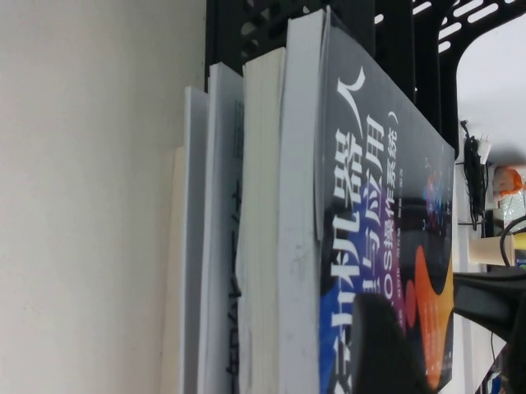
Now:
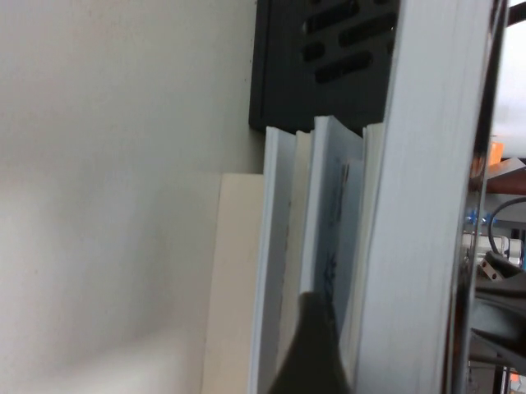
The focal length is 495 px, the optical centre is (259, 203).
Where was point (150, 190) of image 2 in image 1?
[104, 152]
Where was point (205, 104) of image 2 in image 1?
[159, 95]
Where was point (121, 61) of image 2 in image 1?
[74, 51]
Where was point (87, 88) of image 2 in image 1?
[43, 66]
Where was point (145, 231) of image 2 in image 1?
[100, 184]
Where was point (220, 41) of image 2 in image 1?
[174, 49]
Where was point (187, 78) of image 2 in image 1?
[140, 72]
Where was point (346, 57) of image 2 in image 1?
[272, 47]
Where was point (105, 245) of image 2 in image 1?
[60, 186]
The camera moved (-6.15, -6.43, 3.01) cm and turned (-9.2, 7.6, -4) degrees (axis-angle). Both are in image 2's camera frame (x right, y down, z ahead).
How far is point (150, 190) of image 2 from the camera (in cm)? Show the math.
Same point in image 1: (104, 152)
Lens distortion: small
Corrected for the turn = (104, 152) rotated by (9.2, -7.6, 4) degrees = (29, 50)
Disparity in y = 50 - 190 = -140 px
Pixels from centre = 50 - 203 = -153 px
Depth = (focal length × move down - pixels from centre × move ahead) / disparity = (495 × (-6.43) - (-153) × 3.01) / (-140) = (-3182.85 - (-460.53)) / (-140) = -2722.32 / (-140) = 19.4 cm
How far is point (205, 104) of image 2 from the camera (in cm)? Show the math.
Same point in image 1: (159, 95)
Lens distortion: small
Corrected for the turn = (159, 95) rotated by (9.2, -7.6, 4) degrees = (93, -8)
Disparity in x = 93 - 205 = -112 px
Pixels from centre = 93 - 259 = -166 px
Depth = (focal length × move right - pixels from centre × move ahead) / disparity = (495 × (-6.15) - (-166) × 3.01) / (-112) = (-3044.25 - (-499.66)) / (-112) = -2544.59 / (-112) = 22.7 cm
